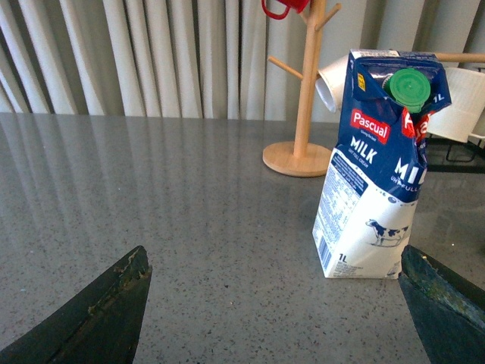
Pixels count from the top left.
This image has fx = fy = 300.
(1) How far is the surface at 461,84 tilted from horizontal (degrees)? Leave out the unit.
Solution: 71
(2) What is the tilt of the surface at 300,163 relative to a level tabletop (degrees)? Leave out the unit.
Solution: 2
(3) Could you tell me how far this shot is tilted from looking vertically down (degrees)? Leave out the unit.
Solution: 62
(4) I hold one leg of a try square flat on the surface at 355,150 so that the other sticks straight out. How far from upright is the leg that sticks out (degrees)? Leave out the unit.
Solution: 89
